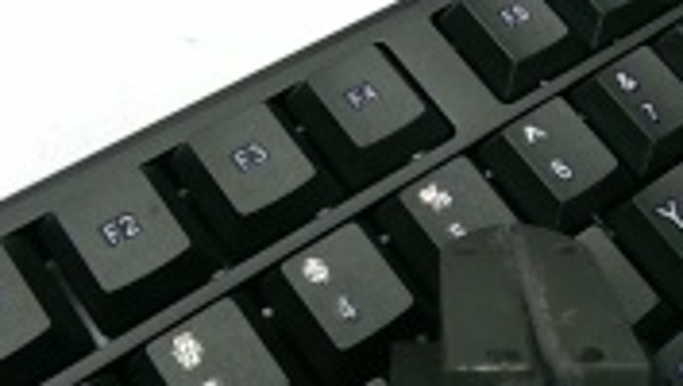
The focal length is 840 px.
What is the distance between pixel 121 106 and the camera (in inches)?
5.75

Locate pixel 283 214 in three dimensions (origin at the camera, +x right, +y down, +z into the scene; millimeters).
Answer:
(-7, 3, 114)

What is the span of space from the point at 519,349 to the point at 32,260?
2.55 inches

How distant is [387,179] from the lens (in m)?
0.119

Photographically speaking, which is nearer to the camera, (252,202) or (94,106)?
(252,202)

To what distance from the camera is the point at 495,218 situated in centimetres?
11.4

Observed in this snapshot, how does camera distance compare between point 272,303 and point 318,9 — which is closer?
point 272,303

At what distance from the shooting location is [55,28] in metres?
0.153

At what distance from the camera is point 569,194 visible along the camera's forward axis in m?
0.116

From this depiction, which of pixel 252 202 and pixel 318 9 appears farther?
pixel 318 9

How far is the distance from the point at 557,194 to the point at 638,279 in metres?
0.016

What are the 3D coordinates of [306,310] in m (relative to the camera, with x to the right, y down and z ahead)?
(-0.004, 0.015, 0.107)

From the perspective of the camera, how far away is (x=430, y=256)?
0.112m

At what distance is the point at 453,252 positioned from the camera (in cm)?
9.7

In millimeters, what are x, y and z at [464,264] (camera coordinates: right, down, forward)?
(13, 8, 89)

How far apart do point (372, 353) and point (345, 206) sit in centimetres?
2.1

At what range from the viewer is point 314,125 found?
0.400ft

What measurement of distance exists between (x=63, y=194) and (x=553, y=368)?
6.9 cm

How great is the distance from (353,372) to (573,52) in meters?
0.063

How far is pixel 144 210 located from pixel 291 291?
22 millimetres

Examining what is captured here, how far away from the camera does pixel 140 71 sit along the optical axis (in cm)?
15.0
